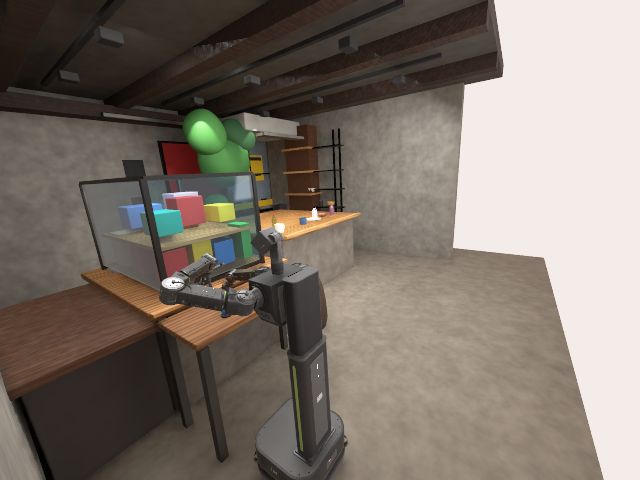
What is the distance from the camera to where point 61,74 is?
2.64 meters

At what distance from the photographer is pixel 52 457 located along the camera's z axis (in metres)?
1.48

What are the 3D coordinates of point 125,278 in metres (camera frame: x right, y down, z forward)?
(-1.755, 0.347, 2.386)

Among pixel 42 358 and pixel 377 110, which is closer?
pixel 42 358

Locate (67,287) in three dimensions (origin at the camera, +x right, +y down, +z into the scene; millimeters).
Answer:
(-3982, 749, 4171)

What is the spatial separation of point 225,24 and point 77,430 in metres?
3.19

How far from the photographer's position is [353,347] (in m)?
2.67

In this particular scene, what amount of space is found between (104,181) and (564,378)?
4.00m

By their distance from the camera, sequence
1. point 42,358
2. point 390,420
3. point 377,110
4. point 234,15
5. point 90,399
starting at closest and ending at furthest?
point 42,358 < point 90,399 < point 390,420 < point 234,15 < point 377,110

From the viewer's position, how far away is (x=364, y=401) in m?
2.04

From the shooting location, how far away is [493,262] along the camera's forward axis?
475.0 cm

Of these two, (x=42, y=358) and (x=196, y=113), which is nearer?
(x=42, y=358)

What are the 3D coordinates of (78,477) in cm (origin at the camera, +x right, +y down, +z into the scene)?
(-144.3, 141.9, 158.1)

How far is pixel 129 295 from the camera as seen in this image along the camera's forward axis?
201.9 cm

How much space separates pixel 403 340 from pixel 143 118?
16.658 ft

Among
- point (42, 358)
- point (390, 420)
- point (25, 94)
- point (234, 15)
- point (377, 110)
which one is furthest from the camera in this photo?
point (377, 110)

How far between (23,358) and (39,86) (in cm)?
403.9

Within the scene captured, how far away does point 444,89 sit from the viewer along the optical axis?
14.445 feet

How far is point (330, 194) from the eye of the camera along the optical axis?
619.7 centimetres

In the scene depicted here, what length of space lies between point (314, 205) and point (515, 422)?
502.5 centimetres

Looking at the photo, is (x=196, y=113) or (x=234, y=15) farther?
(x=196, y=113)

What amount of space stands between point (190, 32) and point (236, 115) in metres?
2.43

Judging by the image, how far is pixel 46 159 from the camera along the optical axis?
3.85 m
